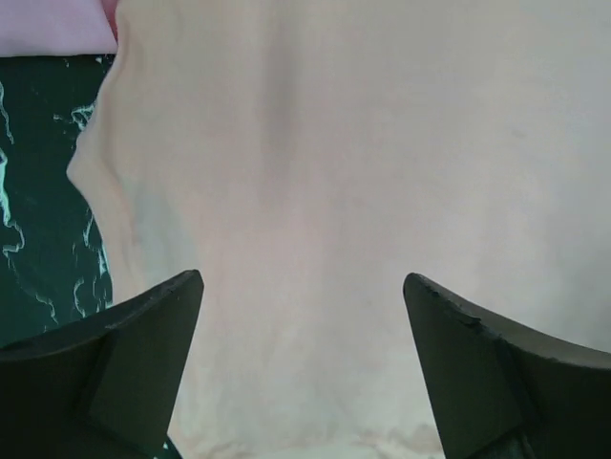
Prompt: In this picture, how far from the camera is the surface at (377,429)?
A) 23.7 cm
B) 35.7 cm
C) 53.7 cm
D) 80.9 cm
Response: B

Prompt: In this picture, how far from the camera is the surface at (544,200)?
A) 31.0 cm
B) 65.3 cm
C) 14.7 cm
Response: A

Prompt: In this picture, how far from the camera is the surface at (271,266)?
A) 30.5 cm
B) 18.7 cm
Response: A

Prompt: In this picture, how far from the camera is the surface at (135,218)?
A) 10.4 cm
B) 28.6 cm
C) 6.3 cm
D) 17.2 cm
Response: B

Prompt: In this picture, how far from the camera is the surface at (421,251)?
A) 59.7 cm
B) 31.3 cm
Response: B

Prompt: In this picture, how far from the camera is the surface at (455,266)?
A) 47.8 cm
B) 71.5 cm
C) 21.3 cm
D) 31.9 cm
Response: D

